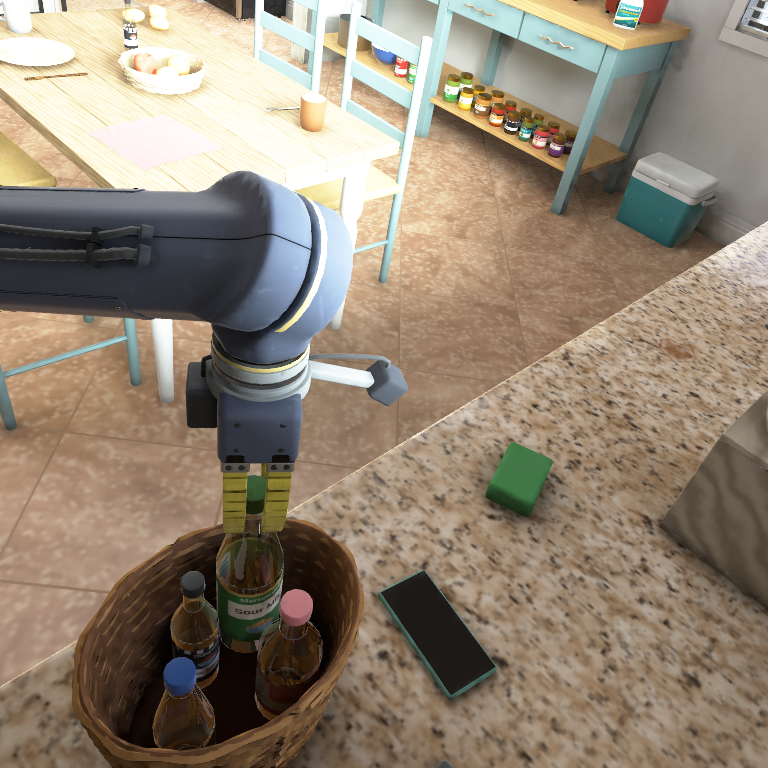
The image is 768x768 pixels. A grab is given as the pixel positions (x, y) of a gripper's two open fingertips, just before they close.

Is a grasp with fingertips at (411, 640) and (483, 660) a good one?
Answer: No

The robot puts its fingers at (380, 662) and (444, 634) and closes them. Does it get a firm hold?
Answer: No

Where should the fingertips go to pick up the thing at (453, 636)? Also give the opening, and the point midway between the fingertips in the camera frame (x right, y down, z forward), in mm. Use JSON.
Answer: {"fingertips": [[403, 651], [465, 615]], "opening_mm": 90, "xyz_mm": [59, 285, 792]}

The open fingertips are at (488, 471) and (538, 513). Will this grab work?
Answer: Yes

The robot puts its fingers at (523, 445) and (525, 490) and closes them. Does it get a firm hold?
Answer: No

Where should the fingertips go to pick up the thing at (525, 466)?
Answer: [[489, 469], [546, 496]]

